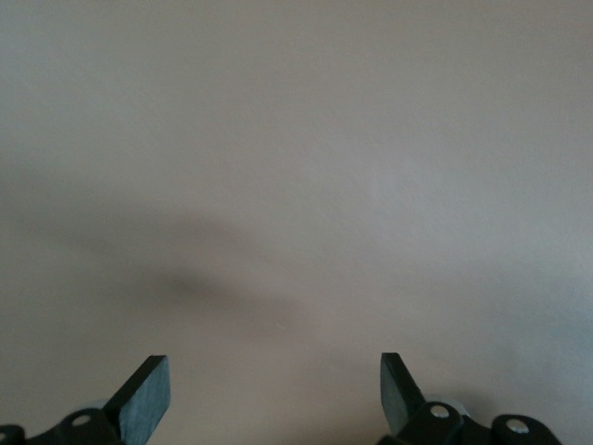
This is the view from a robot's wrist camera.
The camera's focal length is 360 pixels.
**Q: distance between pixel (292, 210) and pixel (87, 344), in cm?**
about 20.8 centimetres

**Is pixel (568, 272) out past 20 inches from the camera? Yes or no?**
no

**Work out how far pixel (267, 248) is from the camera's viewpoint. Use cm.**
about 31.0 centimetres

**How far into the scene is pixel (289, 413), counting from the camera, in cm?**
about 32.6 centimetres

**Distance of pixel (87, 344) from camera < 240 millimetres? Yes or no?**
no

